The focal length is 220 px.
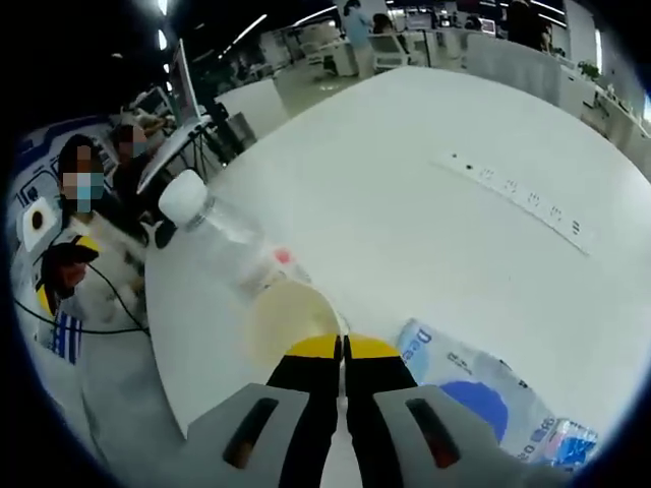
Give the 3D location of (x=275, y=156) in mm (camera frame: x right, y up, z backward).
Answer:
(-142, 184, -449)

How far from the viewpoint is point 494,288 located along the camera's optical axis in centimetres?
17.2

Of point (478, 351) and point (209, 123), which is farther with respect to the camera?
point (209, 123)

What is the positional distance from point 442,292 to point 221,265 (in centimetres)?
19.7

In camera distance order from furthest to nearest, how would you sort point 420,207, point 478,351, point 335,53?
point 335,53 > point 420,207 > point 478,351

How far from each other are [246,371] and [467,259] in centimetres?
27.6

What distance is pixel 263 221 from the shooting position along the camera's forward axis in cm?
32.8

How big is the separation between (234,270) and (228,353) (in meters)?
0.16

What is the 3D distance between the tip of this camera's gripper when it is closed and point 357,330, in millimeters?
78

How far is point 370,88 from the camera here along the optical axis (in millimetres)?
564

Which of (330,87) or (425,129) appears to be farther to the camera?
(330,87)

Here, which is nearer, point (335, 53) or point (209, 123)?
point (209, 123)

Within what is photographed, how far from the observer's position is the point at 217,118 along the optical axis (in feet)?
1.70

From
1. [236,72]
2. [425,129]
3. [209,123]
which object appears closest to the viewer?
[425,129]

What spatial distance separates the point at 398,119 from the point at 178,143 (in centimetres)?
52.0

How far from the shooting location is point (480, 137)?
0.30m

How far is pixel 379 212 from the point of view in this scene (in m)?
0.27

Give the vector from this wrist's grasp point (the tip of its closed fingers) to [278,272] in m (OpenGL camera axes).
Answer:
(-0.058, 0.027, -0.035)

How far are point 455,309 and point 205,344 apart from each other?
309 millimetres

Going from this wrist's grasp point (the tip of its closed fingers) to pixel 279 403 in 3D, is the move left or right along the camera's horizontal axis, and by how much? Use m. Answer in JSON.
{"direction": "left", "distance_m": 0.029}

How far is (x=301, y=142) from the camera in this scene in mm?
446

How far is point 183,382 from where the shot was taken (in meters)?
0.20

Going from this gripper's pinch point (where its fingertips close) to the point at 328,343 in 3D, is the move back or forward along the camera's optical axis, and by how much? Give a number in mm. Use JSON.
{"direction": "back", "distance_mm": 30}

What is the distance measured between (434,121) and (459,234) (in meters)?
0.28

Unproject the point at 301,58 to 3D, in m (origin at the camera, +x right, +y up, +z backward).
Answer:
(-0.821, 4.057, -3.577)

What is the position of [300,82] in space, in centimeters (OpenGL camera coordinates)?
(-78.7, 326.9, -365.5)

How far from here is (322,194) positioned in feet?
1.05
